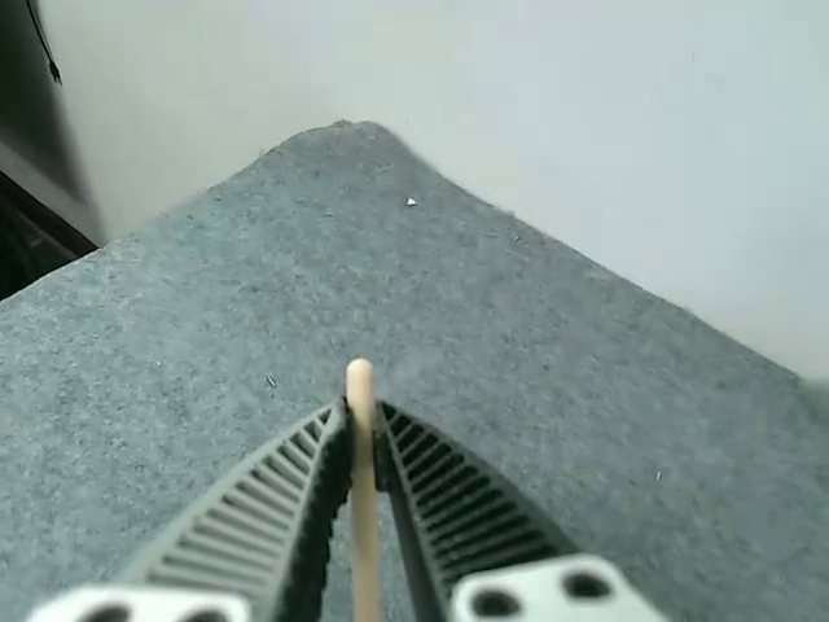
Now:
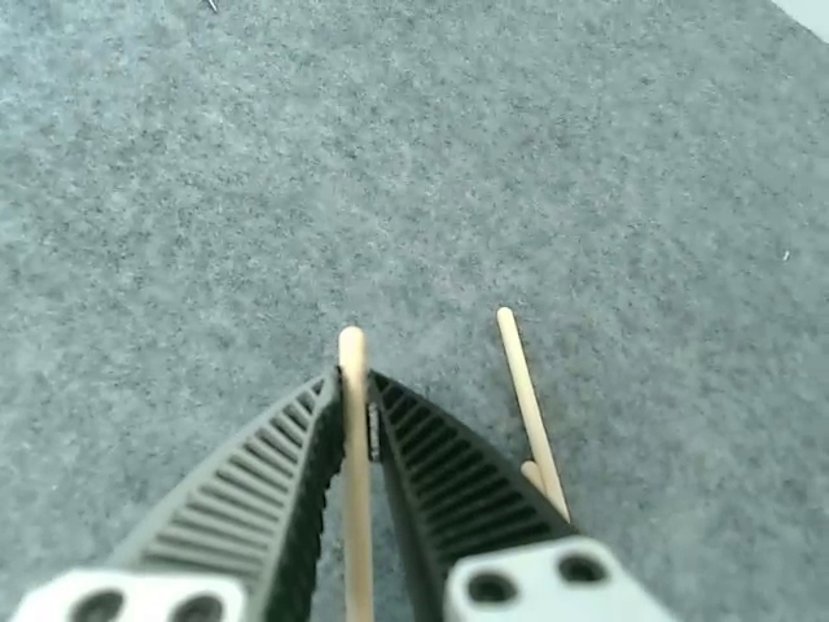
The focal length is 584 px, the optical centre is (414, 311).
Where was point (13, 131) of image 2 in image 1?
[174, 486]
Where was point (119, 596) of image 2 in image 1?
on the gripper
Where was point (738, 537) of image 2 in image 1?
out of view
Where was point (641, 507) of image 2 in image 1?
out of view
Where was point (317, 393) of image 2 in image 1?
on the gripper
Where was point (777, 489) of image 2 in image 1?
out of view
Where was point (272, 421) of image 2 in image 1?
on the gripper
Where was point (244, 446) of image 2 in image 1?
on the gripper
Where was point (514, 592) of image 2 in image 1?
on the gripper
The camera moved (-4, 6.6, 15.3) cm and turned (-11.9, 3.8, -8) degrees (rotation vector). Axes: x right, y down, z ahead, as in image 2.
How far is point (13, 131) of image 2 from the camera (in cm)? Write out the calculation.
Same point in image 1: (174, 486)
Lens distortion: small
Without the rotation = (174, 486) rotated by (11.9, -3.8, 8) degrees = (123, 326)
Disparity in y = 326 - 131 = 195 px
Pixels from centre = 326 - 311 = 15 px
Depth = (focal length * move down - pixels from centre * move ahead) / disparity = (584 * 6.6 - 15 * 15.3) / 195 = (3854.4 - 229.5) / 195 = 3624.9 / 195 = 18.6 cm
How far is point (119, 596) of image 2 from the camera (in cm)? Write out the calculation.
Same point in image 1: it moves with the camera, so can't triangulate
Depth ~ 7.0 cm
